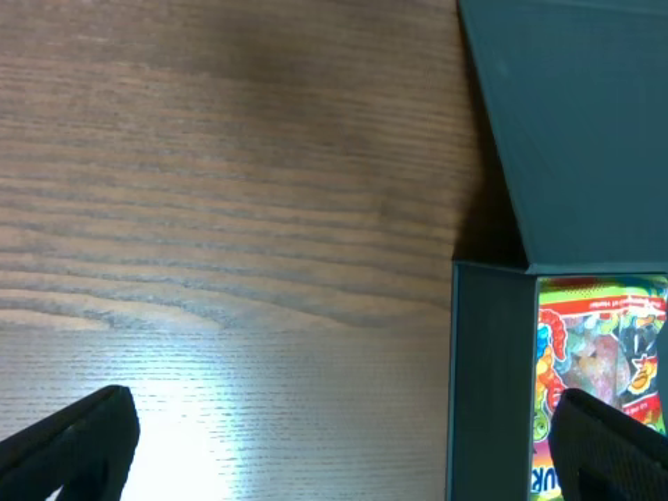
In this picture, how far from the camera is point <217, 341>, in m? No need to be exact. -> 0.26 m.
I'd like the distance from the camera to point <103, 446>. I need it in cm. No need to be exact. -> 8 cm.
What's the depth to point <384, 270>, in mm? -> 276 mm.
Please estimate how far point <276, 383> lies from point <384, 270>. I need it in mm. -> 93 mm.
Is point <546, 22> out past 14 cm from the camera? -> Yes.
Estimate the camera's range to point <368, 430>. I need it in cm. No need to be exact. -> 28 cm.
